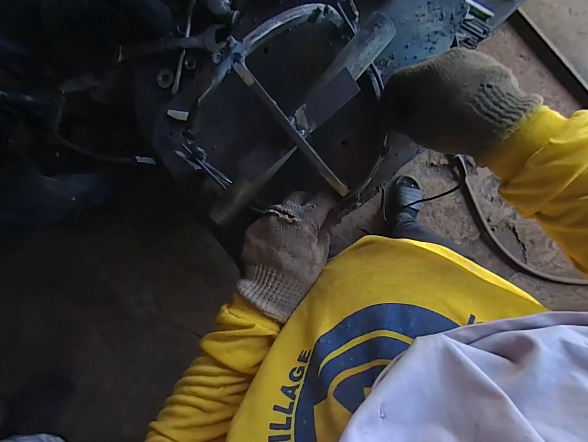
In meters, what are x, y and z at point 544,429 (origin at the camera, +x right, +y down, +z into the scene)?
(0.122, 0.101, 0.140)

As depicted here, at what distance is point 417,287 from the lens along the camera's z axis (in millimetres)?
243

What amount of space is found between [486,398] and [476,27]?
692 mm

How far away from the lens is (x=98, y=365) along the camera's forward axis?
60.26 inches

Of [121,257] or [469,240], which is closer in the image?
[469,240]

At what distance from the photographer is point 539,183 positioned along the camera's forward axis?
22.6 centimetres

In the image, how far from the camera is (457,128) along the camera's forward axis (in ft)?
0.86

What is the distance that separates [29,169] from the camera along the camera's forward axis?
4.044ft

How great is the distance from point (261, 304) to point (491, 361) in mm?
187

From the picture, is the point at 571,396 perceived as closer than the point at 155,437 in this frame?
Yes

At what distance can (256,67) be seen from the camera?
1.274 feet

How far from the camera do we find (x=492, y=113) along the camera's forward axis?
9.48 inches

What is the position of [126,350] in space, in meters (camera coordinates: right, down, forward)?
(-0.883, 0.685, 1.526)

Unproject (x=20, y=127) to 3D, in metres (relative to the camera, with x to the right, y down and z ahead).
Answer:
(-1.104, -0.378, 1.167)

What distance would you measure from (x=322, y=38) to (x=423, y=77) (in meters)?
0.16

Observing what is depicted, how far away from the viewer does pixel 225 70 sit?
0.892 ft

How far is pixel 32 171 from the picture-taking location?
4.079ft

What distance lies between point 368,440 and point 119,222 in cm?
147.3

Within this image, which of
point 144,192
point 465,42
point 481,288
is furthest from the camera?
point 144,192

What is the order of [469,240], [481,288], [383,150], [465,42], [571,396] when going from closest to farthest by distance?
[571,396], [481,288], [383,150], [465,42], [469,240]

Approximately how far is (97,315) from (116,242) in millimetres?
390

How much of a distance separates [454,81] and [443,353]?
0.723 ft

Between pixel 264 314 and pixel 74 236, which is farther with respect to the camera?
pixel 74 236
